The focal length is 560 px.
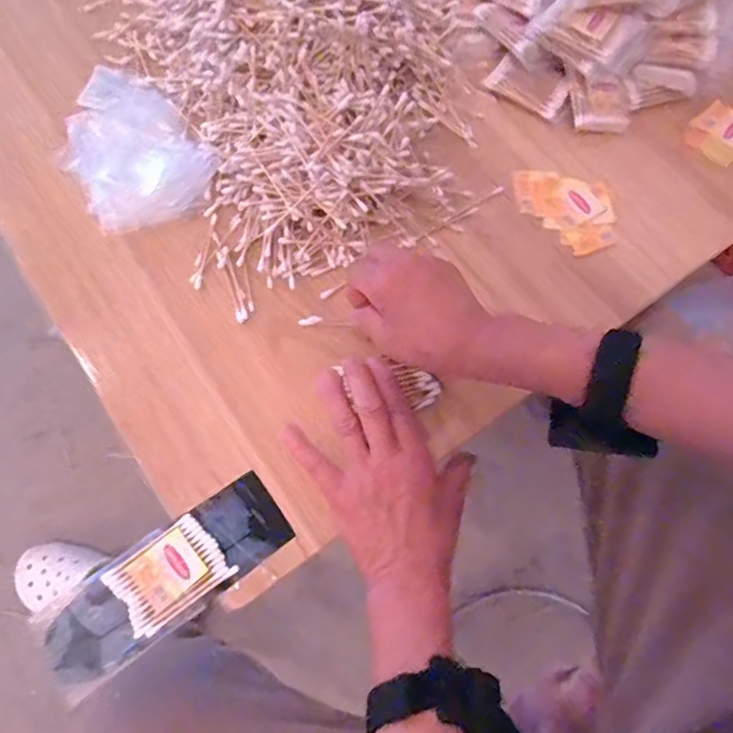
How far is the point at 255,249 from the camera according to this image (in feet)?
1.574

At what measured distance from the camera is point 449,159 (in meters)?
0.512

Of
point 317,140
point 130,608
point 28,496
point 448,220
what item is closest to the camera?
point 130,608

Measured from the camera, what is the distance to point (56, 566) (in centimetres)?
80.5

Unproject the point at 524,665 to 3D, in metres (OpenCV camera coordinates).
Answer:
(0.235, 0.444, 0.830)

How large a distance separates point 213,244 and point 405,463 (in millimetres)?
249

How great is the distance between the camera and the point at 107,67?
1.767 ft

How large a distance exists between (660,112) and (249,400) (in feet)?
1.532

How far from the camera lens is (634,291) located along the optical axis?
0.478 m

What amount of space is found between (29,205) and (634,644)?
60.0 cm

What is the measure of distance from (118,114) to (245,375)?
276 millimetres

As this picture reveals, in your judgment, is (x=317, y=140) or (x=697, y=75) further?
(x=697, y=75)

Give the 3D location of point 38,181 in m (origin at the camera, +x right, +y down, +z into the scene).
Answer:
(-0.288, -0.162, 0.491)

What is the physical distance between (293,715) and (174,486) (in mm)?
196

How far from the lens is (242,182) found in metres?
0.484

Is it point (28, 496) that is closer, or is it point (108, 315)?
point (108, 315)

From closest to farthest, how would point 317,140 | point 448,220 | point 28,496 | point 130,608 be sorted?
point 130,608, point 317,140, point 448,220, point 28,496

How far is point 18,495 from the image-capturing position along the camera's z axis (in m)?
0.880

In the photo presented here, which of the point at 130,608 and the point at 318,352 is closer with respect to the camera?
the point at 130,608

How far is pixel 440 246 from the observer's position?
0.487 m

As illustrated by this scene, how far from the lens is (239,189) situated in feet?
1.601

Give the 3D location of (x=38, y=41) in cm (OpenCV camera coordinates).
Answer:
(-32.2, -31.9, 54.7)

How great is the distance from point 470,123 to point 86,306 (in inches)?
14.98
